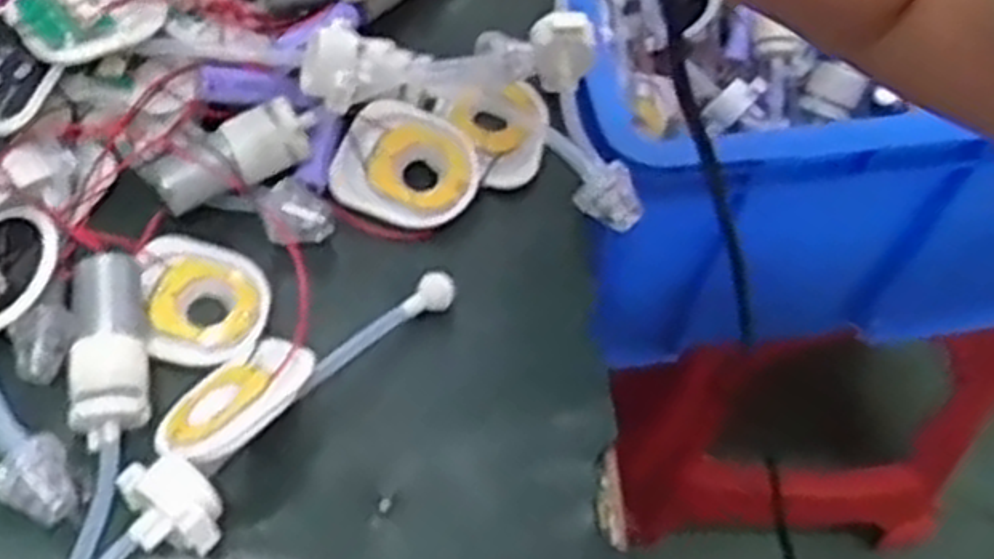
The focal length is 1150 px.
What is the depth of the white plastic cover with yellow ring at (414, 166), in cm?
46.9
